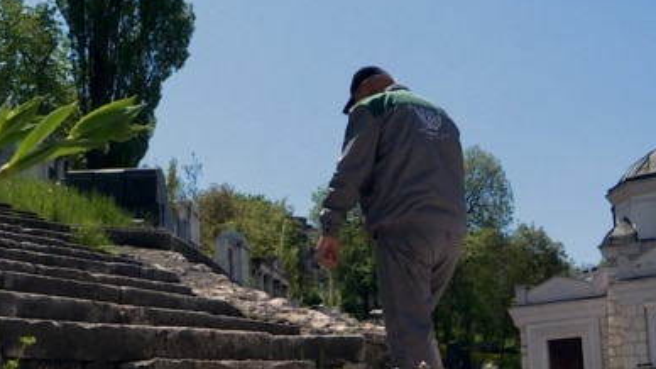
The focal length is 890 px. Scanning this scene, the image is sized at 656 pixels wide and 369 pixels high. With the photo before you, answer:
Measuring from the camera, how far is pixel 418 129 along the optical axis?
4302 mm

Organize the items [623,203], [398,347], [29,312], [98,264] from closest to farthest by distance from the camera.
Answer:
[398,347]
[29,312]
[98,264]
[623,203]

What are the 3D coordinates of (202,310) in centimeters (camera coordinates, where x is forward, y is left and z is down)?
(891, 123, 124)

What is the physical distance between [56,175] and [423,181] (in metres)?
15.6

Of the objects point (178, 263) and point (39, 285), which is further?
point (178, 263)

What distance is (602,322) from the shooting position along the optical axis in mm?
27186

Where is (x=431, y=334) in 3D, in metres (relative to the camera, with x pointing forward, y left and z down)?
(4.07, -0.48, 0.69)

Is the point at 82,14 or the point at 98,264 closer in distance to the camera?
the point at 98,264

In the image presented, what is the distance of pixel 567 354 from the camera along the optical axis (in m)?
27.9

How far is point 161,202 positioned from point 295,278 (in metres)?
17.7

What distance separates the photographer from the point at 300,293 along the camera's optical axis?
3500 centimetres

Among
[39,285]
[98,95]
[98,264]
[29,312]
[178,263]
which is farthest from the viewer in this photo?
[98,95]

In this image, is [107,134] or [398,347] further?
[398,347]

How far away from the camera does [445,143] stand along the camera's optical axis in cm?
442

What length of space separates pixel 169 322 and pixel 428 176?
421cm

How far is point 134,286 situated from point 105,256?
2.08 m

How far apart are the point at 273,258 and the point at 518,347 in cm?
2559

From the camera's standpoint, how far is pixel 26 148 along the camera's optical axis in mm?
761

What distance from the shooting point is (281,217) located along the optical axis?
141ft

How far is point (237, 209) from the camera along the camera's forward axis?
138 ft

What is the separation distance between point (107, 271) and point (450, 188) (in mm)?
6429

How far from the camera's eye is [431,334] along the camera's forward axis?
13.4 feet

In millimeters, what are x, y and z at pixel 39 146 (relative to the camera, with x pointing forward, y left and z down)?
(800, 249, -33)
